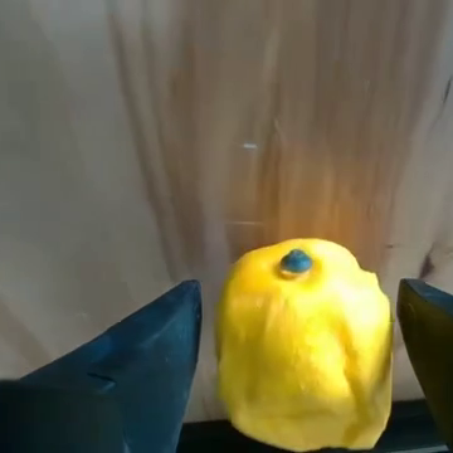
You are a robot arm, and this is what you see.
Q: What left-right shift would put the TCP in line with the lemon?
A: 0.3 centimeters left
